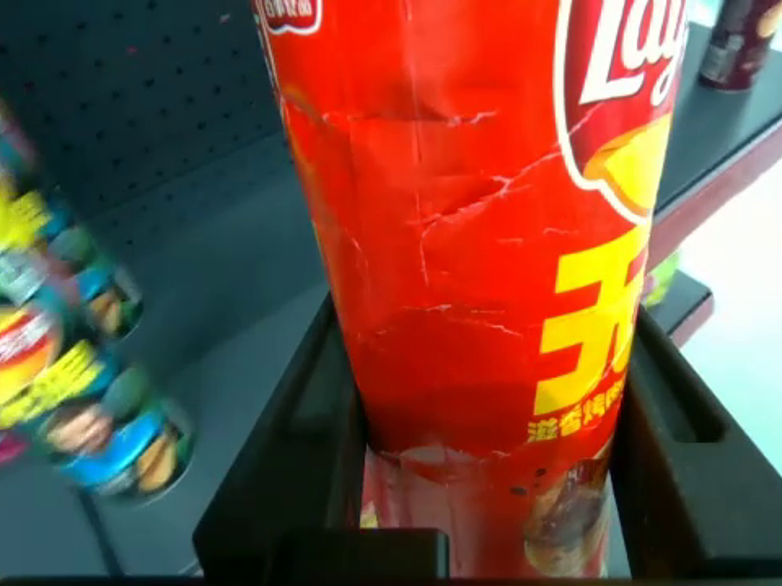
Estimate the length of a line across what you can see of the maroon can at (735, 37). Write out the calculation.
True size ~ 6.1 cm
Edges: (714, 29), (767, 50)
Size in the image = sqrt((767 - 714)**2 + (50 - 29)**2) = 57 px
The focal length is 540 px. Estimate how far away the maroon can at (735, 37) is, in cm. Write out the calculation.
Distance = focal length * true size / size in the image = 540 * 6.1 / 57 = 57.8 cm
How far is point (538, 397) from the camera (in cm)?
8.1
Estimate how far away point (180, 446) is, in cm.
34.2
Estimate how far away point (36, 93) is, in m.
0.392
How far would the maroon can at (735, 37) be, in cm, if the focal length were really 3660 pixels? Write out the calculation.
Distance = focal length * true size / size in the image = 3660 * 6.1 / 57 = 391.7 cm
